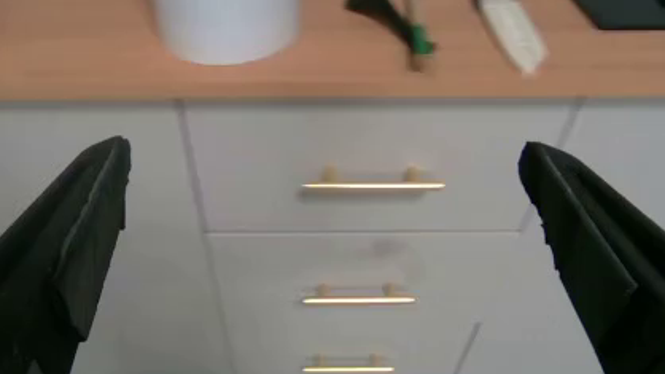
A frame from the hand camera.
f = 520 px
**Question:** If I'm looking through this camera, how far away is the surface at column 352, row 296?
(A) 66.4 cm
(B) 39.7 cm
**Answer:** A

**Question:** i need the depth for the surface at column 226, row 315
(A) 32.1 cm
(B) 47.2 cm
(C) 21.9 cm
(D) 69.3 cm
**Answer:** D

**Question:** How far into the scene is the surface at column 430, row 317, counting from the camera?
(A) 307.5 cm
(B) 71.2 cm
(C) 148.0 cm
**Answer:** B

